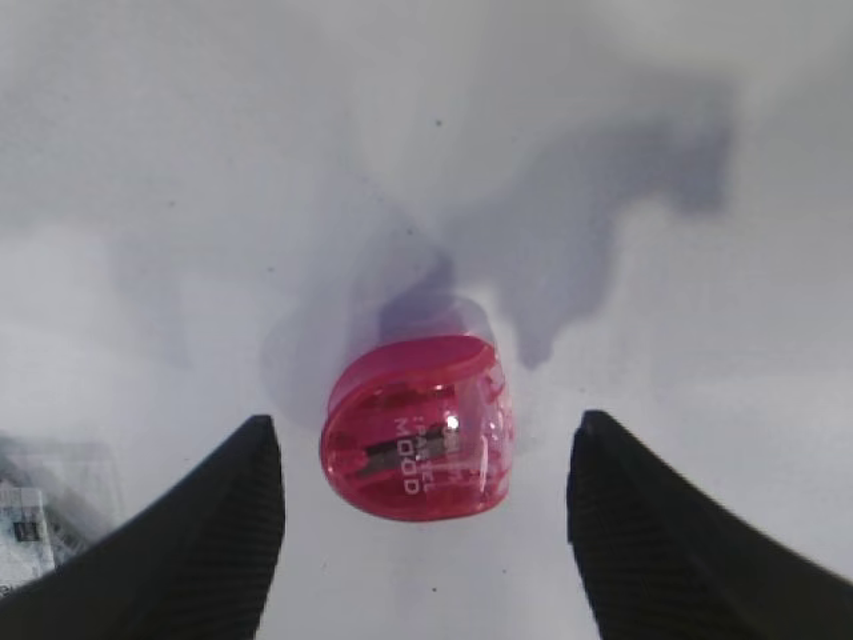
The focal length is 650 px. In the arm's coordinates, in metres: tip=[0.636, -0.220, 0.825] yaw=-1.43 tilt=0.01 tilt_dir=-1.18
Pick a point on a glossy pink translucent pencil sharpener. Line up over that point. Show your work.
Glossy pink translucent pencil sharpener: pixel (416, 432)
Spot straight below the gripper: (421, 397)
Offset right in the picture ≈ 0.000 m
Offset up in the picture ≈ -0.008 m
Picture right, in the arm's axes = (cos(yaw), sin(yaw)) = (cos(-1.43), sin(-1.43)) = (0.140, -0.990)
Picture up, in the arm's axes = (-sin(yaw), cos(yaw)) = (0.990, 0.140)
Move = offset right · picture right + offset up · picture up = 0.000 · (0.140, -0.990) + (-0.008) · (0.990, 0.140) = (-0.008, -0.001) m
Goal = tip + move = (0.636, -0.220) + (-0.008, -0.001) = (0.628, -0.221) m
Distance to move = √((-0.008)² + (-0.001)²) = 0.008 m
Lined up to begin with (within 0.02 m)? 0.008 < 0.02, so yes
